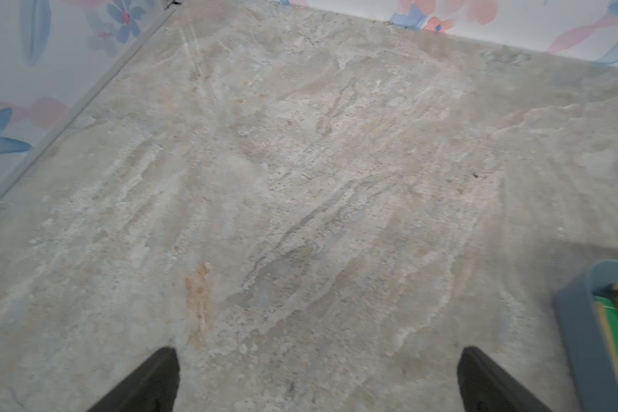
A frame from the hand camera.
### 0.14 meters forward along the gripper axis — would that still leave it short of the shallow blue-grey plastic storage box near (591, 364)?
no

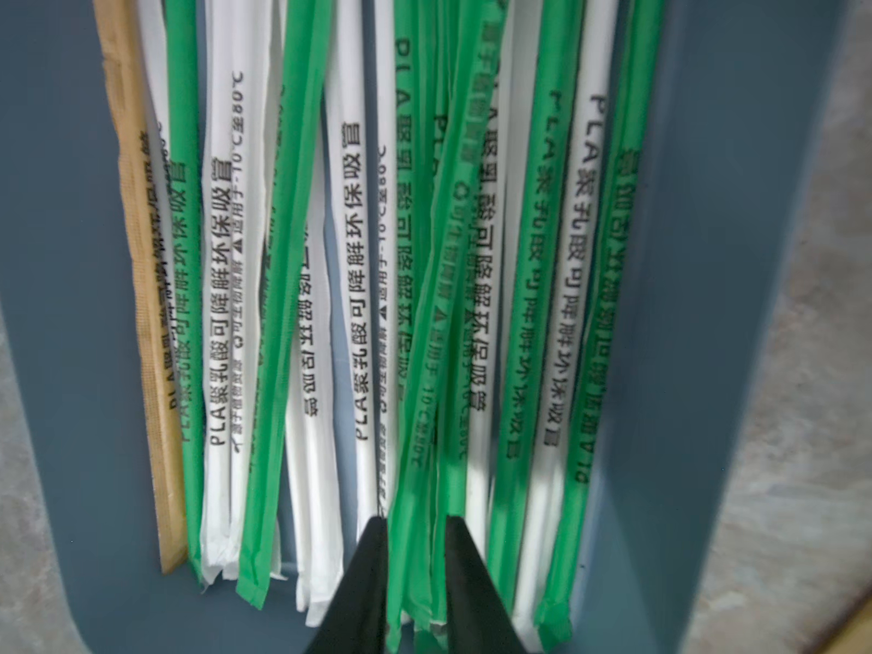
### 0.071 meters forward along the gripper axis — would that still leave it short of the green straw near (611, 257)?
no

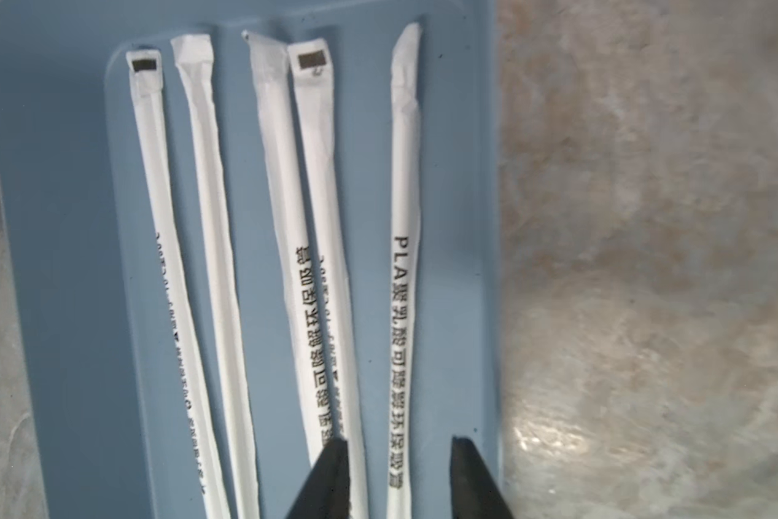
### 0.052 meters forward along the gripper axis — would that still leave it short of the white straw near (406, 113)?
yes

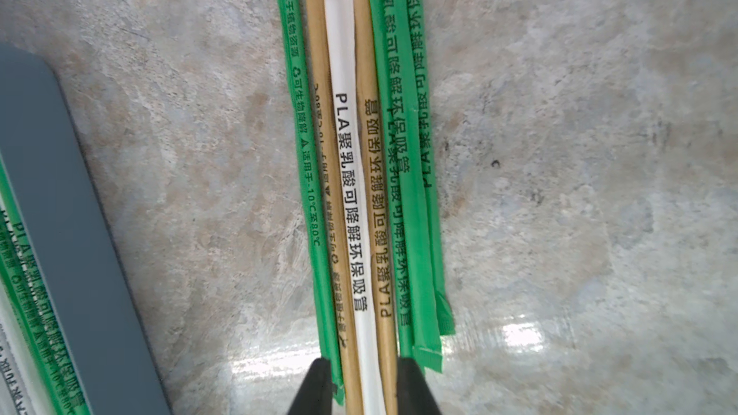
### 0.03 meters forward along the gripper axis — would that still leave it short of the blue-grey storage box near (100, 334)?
yes

